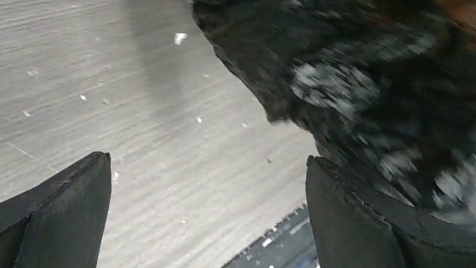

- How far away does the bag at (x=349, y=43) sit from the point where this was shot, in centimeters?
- 18 cm
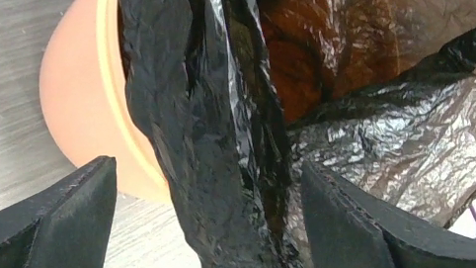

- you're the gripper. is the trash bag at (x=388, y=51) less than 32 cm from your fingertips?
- yep
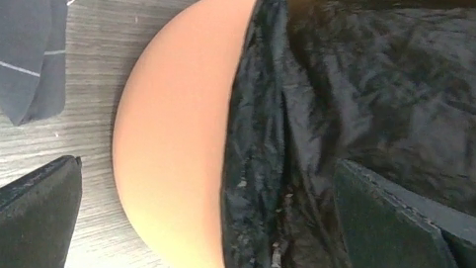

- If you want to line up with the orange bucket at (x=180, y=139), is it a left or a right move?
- left
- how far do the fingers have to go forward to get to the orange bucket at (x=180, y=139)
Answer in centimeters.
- 4 cm
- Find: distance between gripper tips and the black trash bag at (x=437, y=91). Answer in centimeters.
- 8 cm
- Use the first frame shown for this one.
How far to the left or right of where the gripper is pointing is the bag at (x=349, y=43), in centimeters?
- right: 6 cm
